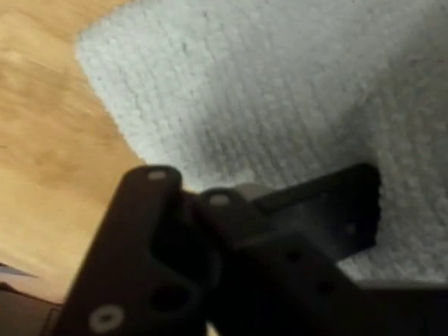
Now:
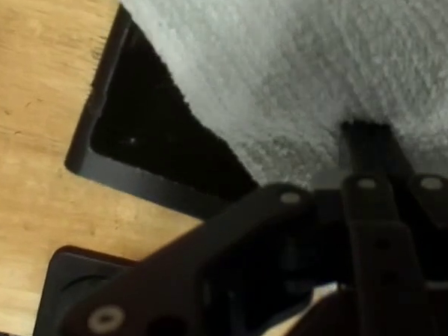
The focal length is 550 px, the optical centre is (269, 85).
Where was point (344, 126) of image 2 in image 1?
moved
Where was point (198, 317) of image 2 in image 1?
on the gripper
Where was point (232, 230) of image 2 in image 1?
on the gripper
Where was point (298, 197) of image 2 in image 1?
on the gripper
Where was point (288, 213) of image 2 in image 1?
on the gripper
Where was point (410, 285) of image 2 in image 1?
on the gripper
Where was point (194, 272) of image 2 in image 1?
on the gripper
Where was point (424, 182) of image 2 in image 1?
on the gripper
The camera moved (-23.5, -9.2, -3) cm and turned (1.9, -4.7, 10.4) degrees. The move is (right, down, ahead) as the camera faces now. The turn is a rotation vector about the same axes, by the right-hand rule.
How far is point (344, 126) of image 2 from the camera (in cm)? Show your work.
Same point in image 1: it moved, so can't triangulate
Depth ≈ 16.4 cm
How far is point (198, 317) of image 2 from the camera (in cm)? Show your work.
Same point in image 1: it moves with the camera, so can't triangulate
Depth ≈ 8.9 cm
